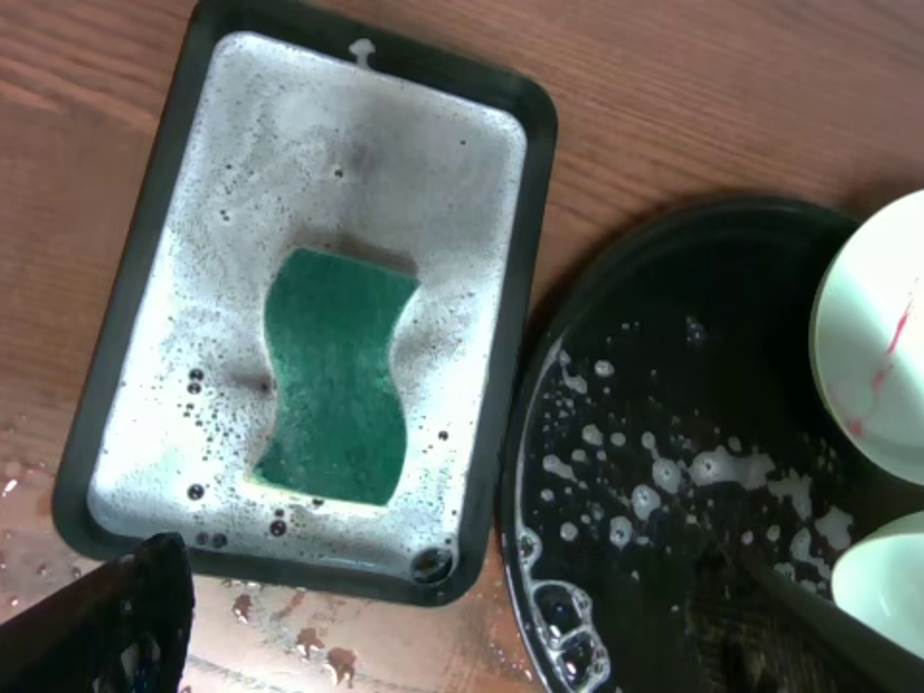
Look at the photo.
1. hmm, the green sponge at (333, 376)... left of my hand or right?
Confirmed: left.
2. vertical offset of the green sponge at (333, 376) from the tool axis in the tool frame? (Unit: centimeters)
Shift 7 cm down.
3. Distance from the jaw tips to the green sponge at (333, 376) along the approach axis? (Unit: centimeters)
Estimated 18 cm.
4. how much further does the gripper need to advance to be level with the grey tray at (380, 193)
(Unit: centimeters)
Looks like 26 cm.
